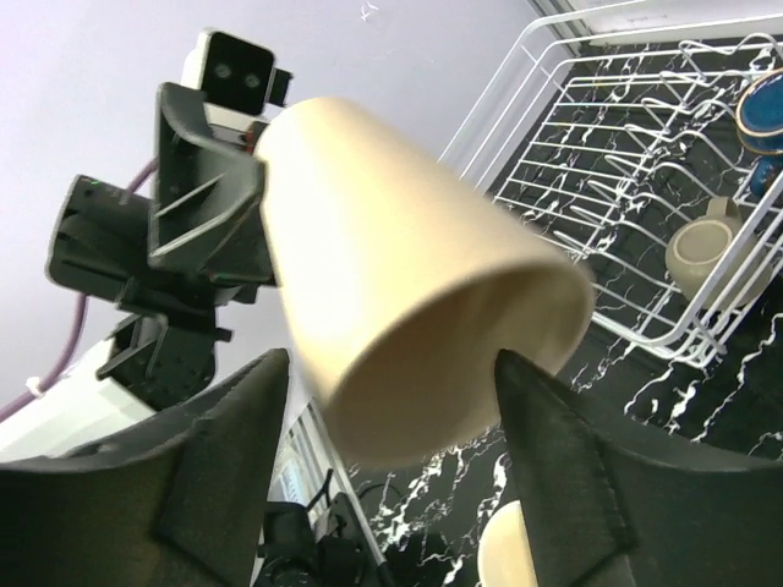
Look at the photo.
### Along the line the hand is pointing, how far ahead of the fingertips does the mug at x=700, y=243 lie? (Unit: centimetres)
18.3

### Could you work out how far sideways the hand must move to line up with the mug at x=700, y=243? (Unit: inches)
right by 9.2

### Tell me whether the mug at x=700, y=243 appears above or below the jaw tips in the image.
above

